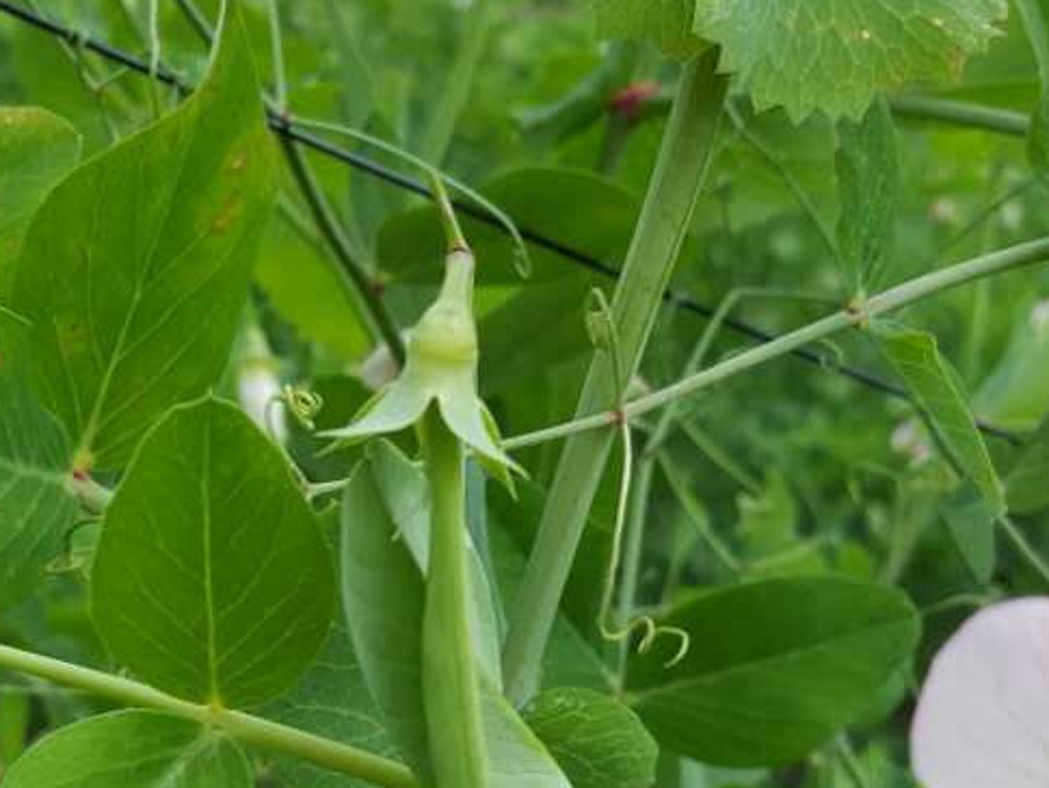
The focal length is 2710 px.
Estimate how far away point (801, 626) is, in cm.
26.2
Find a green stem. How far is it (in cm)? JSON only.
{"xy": [74, 678], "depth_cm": 18.1}
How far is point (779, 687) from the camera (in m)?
0.261
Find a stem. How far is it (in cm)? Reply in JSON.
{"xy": [900, 299], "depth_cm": 20.6}
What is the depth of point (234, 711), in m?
0.187
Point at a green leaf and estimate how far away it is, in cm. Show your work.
Position in the image: (145, 265)
Endpoints: (70, 464), (247, 37)
Size in the image = sqrt((247 - 70)^2 + (464 - 37)^2) = 462 px
Actual size ≈ 3.3 cm
Distance = focal length * actual size / size in the image = 2710 * 3.3 / 462 = 19.4 cm
